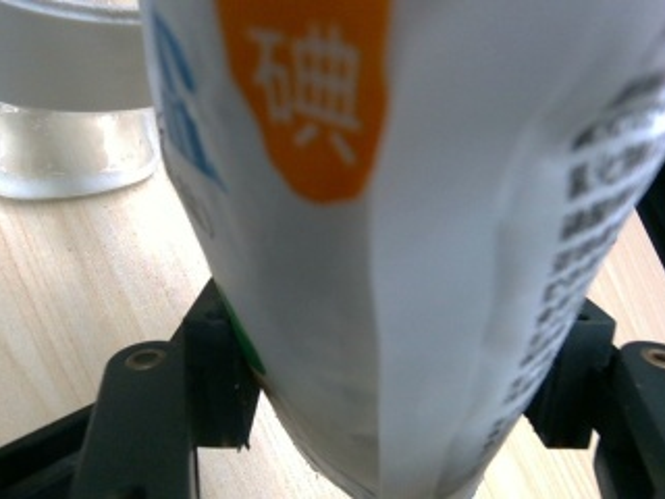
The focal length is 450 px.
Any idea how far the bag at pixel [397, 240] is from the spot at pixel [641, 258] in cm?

About 48.5 centimetres.

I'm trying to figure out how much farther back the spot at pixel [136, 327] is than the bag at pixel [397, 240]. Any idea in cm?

About 12.9 centimetres.

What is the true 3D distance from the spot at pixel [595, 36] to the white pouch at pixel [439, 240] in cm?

About 2.2 centimetres.

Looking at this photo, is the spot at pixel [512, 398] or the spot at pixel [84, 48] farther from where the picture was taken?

The spot at pixel [84, 48].

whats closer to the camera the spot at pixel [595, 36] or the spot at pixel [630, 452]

The spot at pixel [595, 36].

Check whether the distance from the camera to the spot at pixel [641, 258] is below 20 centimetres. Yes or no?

No.

